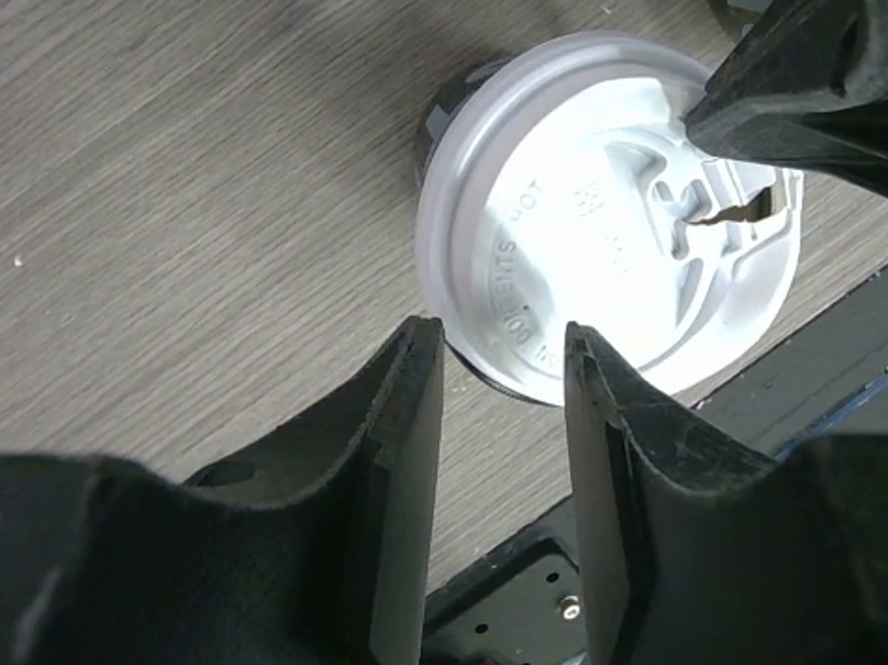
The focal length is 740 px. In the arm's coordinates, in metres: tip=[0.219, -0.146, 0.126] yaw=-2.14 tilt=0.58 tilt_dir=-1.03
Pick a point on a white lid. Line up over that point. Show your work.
White lid: pixel (567, 189)
Going straight down, the gripper lands at: (488, 318)
Gap right in the picture ≈ 0.018 m
Gap up in the picture ≈ 0.027 m
Picture right, in the arm's axes = (cos(yaw), sin(yaw)) = (cos(-2.14), sin(-2.14)) = (-0.539, -0.842)
Picture up, in the arm's axes = (-sin(yaw), cos(yaw)) = (0.842, -0.539)
Move = gap right · picture right + gap up · picture up = 0.018 · (-0.539, -0.842) + 0.027 · (0.842, -0.539) = (0.013, -0.030) m
Target = tip + move = (0.219, -0.146) + (0.013, -0.030) = (0.232, -0.176) m
Length of the move = √(0.013² + (-0.030)²) = 0.033 m
Lined up already (within 0.02 m)? 0.033 ≥ 0.02, so no
